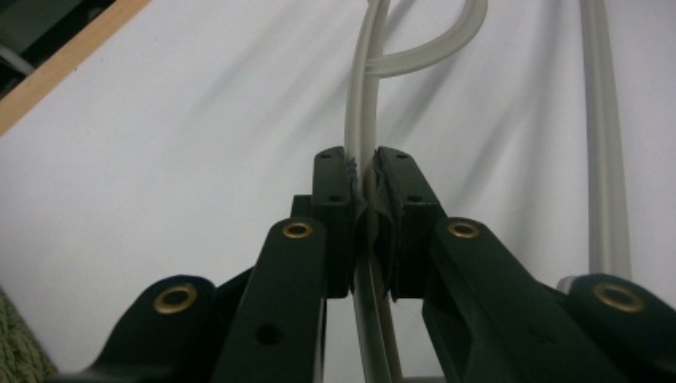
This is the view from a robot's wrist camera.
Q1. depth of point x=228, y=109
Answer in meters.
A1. 0.237 meters

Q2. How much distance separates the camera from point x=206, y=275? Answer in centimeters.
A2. 18.1 centimeters

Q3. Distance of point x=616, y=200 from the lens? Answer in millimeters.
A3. 152 millimeters

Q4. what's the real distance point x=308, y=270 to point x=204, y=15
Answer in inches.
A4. 12.1 inches

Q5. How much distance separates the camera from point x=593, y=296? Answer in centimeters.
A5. 6.0 centimeters

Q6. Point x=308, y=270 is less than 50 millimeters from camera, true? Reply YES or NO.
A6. NO

